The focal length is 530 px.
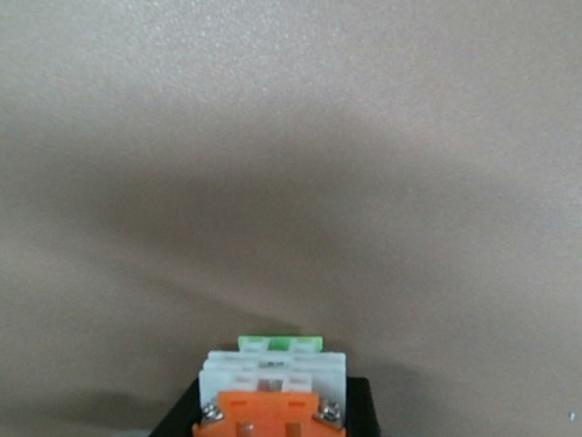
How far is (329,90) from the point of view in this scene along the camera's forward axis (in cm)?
13.8

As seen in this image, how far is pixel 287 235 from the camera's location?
0.15 meters

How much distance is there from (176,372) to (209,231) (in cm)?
4.3

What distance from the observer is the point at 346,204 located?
14.6 cm

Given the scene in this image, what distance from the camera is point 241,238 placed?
0.14 m

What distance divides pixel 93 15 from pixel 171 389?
0.10 metres

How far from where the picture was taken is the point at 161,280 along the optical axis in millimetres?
146

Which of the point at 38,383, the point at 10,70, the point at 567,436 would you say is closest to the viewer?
the point at 10,70

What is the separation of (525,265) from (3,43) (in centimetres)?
15.3

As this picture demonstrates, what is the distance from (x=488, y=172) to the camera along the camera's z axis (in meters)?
0.15

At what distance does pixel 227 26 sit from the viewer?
13.2 cm

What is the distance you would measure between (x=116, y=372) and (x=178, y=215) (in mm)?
49

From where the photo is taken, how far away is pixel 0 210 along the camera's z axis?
0.451 ft

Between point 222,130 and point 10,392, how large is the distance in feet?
0.31

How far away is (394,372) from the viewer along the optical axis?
0.16 m

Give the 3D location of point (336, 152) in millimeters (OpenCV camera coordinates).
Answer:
(12, -18, 142)

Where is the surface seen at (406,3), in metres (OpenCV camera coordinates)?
(0.030, -0.056, 0.134)

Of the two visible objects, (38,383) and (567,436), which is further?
(567,436)

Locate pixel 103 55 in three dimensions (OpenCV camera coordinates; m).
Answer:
(-0.046, -0.040, 0.131)

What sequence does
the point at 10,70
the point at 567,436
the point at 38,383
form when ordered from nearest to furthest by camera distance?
1. the point at 10,70
2. the point at 38,383
3. the point at 567,436

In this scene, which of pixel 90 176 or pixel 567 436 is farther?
pixel 567 436

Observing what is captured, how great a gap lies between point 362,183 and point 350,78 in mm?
28
